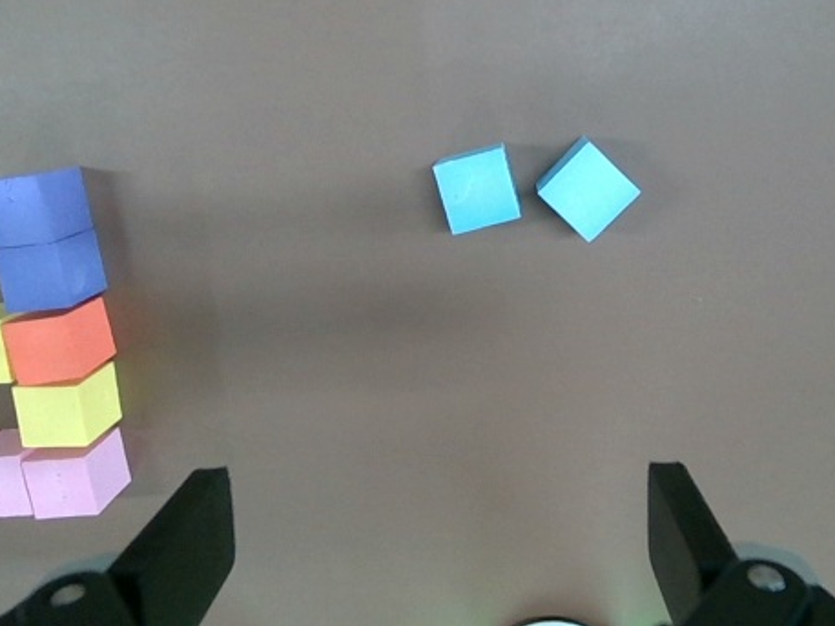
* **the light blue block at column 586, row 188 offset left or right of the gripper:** right: 0.096 metres
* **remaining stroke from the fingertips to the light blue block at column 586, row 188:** 0.424 metres
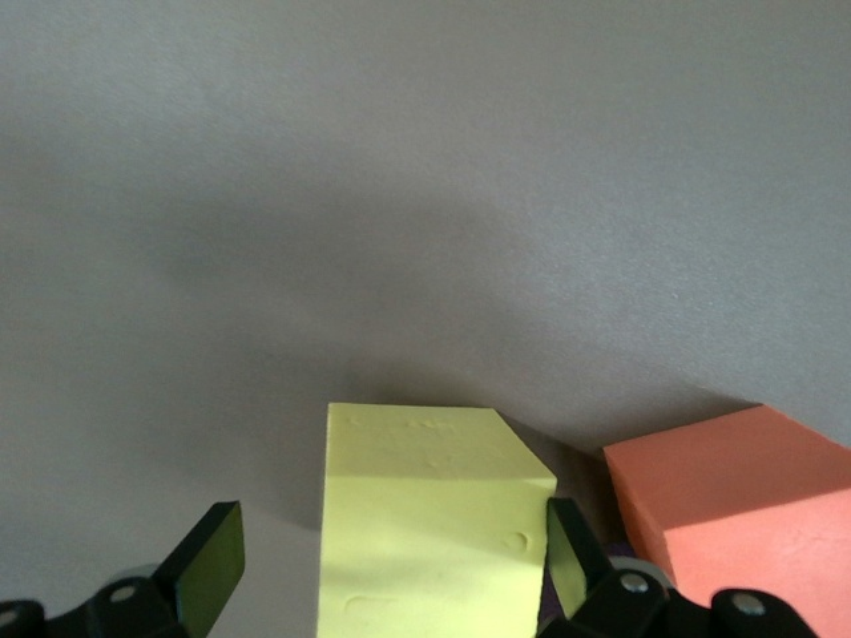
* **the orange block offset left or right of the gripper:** right: 0.098 metres
